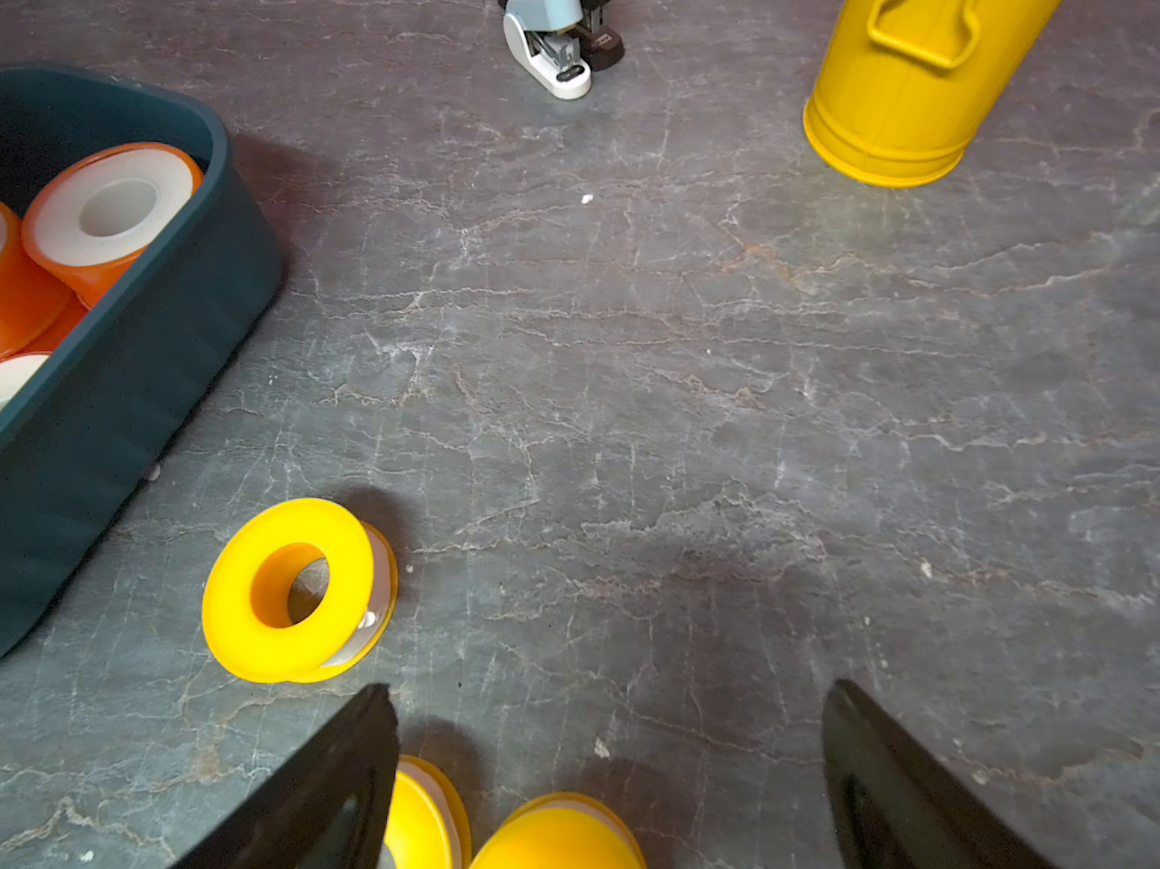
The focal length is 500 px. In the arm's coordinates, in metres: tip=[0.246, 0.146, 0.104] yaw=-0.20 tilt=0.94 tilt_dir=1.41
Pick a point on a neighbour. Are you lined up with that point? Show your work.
Neighbour: at (429, 826)
Where the gripper would land if lowered vertically: (615, 709)
Offset right in the image ≈ -0.053 m
Offset up in the image ≈ -0.028 m
Image right, in the arm's axes = (cos(yaw), sin(yaw)) = (cos(-0.20), sin(-0.20)) = (0.980, -0.199)
Image up, in the arm's axes = (-sin(yaw), cos(yaw)) = (0.199, 0.980)
Move = offset right · image right + offset up · image up = -0.053 · (0.980, -0.199) + (-0.028) · (0.199, 0.980) = (-0.058, -0.017) m
Target = tip + move = (0.246, 0.146) + (-0.058, -0.017) = (0.188, 0.129) m
Distance to move = √((-0.058)² + (-0.017)²) = 0.060 m
Lined up (within 0.02 m)? 0.060 ≥ 0.02, so no
